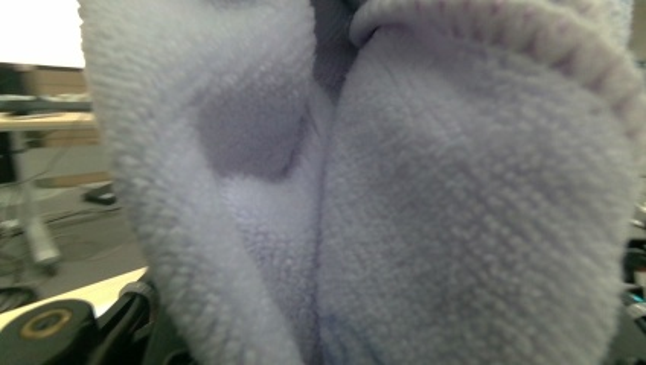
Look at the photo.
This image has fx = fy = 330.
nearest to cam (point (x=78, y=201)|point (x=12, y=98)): point (x=12, y=98)
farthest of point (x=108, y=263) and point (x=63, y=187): point (x=63, y=187)
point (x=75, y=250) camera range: 1.54 m
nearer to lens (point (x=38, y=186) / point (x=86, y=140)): point (x=86, y=140)
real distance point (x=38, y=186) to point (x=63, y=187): 0.12 m
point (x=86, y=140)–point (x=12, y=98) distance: 0.42 m
